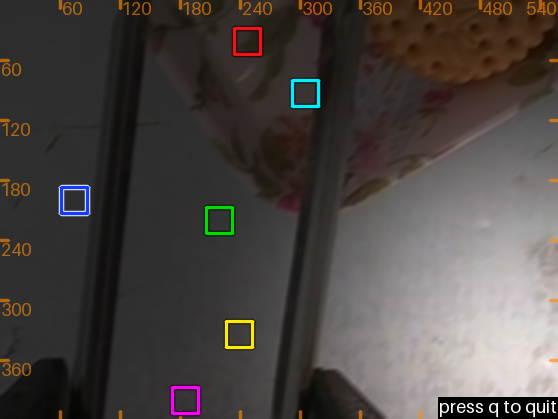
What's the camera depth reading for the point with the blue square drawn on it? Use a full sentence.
The estimated depth of the point with the blue square drawn on it from the camera is 9.6 in.
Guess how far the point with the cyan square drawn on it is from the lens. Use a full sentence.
In camera coordinates, the point with the cyan square drawn on it has a depth of 9.3 in.
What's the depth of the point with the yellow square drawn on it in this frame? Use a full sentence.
From where the picture was taken, the point with the yellow square drawn on it is about 10.3 in away.
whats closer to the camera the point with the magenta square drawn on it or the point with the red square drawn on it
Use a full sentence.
Depth-wise, of the point with the magenta square drawn on it and the point with the red square drawn on it, the nearer is the point with the red square drawn on it.
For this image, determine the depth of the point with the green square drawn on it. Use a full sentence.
Judging by eye, the point with the green square drawn on it is 9.8 in from the camera.
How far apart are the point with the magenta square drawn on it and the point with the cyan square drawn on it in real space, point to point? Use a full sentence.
The direct distance between the point with the magenta square drawn on it and the point with the cyan square drawn on it works out to 3.8 in.
